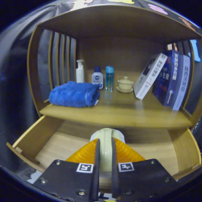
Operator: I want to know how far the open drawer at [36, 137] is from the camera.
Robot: about 0.227 metres
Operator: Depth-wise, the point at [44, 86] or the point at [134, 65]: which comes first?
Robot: the point at [134, 65]
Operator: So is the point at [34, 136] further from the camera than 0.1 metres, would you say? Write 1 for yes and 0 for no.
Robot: 1
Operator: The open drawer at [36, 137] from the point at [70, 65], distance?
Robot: about 0.419 metres
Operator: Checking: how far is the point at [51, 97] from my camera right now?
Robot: about 0.293 metres
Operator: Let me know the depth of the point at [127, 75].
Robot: about 0.485 metres
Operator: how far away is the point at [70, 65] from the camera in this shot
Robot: about 0.444 metres
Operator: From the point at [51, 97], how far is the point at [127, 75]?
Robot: about 0.404 metres
